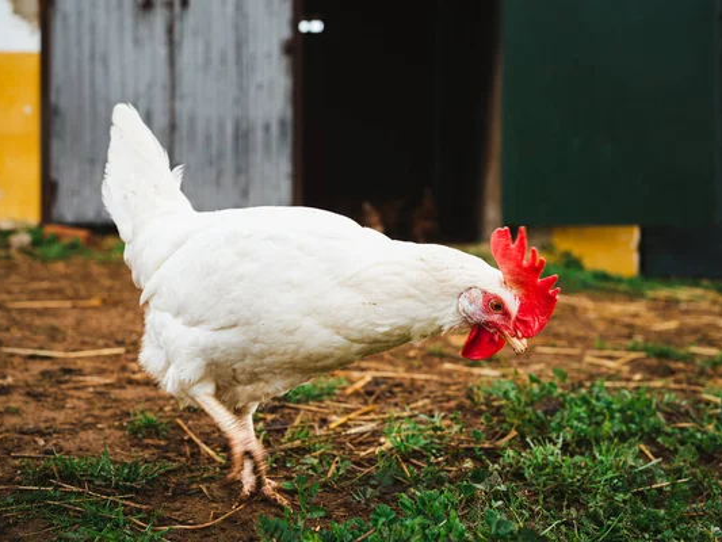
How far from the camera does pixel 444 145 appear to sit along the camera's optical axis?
40.1 ft

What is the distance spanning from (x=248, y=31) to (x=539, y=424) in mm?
6160

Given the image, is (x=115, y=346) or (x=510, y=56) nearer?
(x=115, y=346)

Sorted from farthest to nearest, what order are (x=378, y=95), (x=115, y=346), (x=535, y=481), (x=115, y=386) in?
(x=378, y=95) > (x=115, y=346) > (x=115, y=386) > (x=535, y=481)

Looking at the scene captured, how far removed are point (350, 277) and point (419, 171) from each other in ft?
35.5

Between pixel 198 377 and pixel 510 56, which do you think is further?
pixel 510 56

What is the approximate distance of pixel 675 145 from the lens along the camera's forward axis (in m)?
8.03

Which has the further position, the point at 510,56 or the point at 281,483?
the point at 510,56

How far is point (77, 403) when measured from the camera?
11.3 ft

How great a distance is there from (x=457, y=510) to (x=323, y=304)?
0.82m

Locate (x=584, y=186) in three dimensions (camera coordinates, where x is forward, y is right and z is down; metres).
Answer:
(7.98, 2.38, -0.90)

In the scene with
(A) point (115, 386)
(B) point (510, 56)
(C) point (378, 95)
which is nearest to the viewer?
(A) point (115, 386)

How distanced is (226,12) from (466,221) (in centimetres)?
446

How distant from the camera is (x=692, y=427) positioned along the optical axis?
10.9 feet

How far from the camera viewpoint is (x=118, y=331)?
15.7 ft

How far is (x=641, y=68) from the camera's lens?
7.94 metres

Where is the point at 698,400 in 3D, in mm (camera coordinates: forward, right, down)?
(3743, 1681, 645)

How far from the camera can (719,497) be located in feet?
8.77

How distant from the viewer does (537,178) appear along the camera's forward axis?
7.92 meters

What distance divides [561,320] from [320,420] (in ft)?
9.98

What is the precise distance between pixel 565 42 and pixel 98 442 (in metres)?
6.54

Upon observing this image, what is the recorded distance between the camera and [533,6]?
25.5 feet

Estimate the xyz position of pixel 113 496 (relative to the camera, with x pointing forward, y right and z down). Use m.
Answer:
(2.55, -0.85, 0.77)
